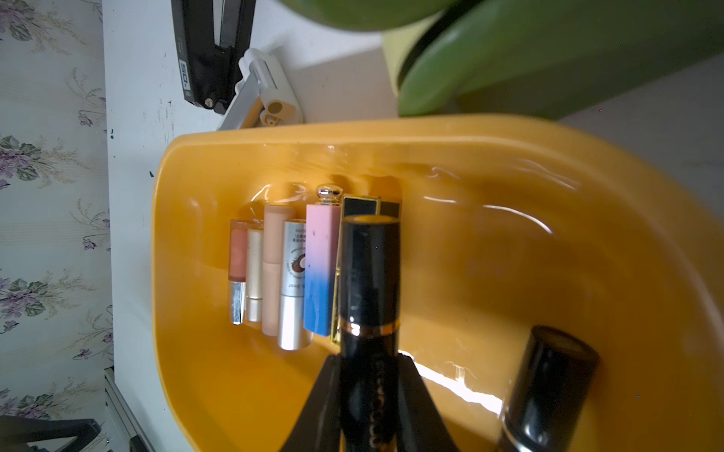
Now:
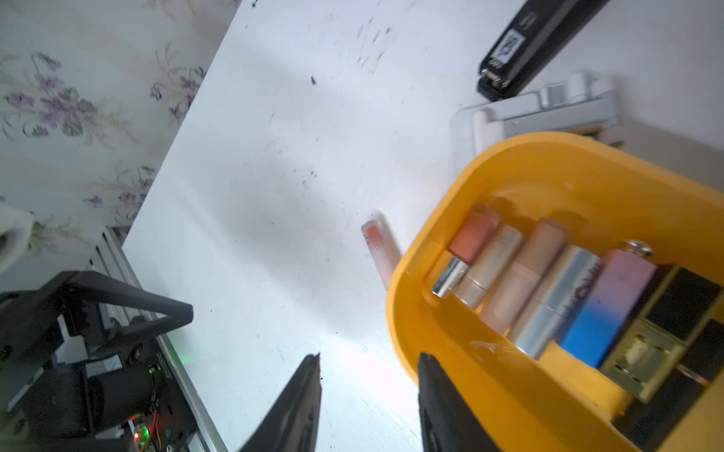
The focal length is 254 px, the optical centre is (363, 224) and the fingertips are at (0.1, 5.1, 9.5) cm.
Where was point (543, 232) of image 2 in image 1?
[268, 222]
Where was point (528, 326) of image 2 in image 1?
[283, 320]
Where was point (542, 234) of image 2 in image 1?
[268, 223]
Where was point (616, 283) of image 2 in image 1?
[312, 241]
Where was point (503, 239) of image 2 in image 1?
[251, 245]
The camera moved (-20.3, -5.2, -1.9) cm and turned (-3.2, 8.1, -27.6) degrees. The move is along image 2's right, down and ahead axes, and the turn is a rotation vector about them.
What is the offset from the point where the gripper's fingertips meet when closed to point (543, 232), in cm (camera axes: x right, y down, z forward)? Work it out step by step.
In image 1: (268, 222)
Lens distortion: small
Corrected for the turn = (268, 222) rotated by (3.2, -8.1, 27.6) degrees = (241, 152)
Shift in x = 241 - 543 = -302 px
Pixels from centre = 241 - 363 = -122 px
Depth = (focal length × move right - pixels from centre × move ahead) / shift = (254 × (-20.3) - (-122) × (-1.9)) / (-302) = (-5156.2 - 231.8) / (-302) = -5388 / (-302) = 17.8 cm
Right of the camera = (x - centre x) × depth / focal length = (543 - 363) × 17.8 / 254 = 12.6 cm
Down from the camera = (y - centre y) × depth / focal length = (232 - 224) × 17.8 / 254 = 0.6 cm
From the fingertips = (right, down, depth) - fingertips = (12.6, 0.6, 17.8) - (0.1, 5.1, 9.5) = (12.5, -4.5, 8.3) cm
Between the fingers? no
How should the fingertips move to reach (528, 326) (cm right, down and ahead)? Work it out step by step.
In image 1: (283, 320)
Lens distortion: small
Corrected for the turn = (283, 320) rotated by (3.2, -8.1, 27.6) degrees = (209, 252)
Shift in x = 209 - 528 = -319 px
Pixels from centre = 209 - 363 = -154 px
Depth = (focal length × move right - pixels from centre × move ahead) / shift = (254 × (-20.3) - (-154) × (-1.9)) / (-319) = (-5156.2 - 292.6) / (-319) = -5448.8 / (-319) = 17.1 cm
Right of the camera ≈ 11.0 cm
Down from the camera ≈ 6.4 cm
From the fingertips = (right, down, depth) - fingertips = (11.0, 6.4, 17.1) - (0.1, 5.1, 9.5) = (10.9, 1.3, 7.6) cm
Between the fingers? no
